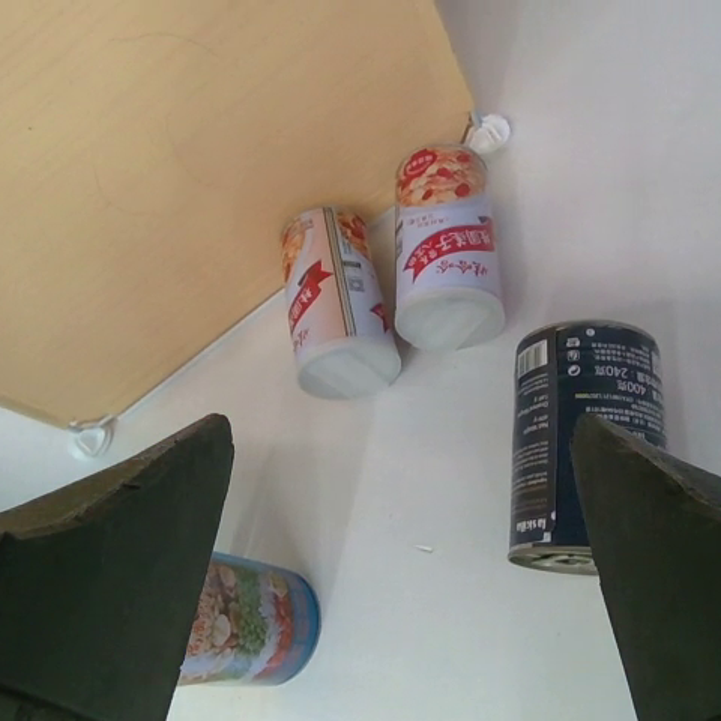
Q1. Going sideways from the right border of the picture to the red-white can at (x=448, y=266), would the path cross the dark can at (x=585, y=367)'s horizontal position?
A1. yes

Q2. In the camera image, is it false that the red-white can at (x=448, y=266) isn't on the dark can at (x=585, y=367)'s left?
A2. yes

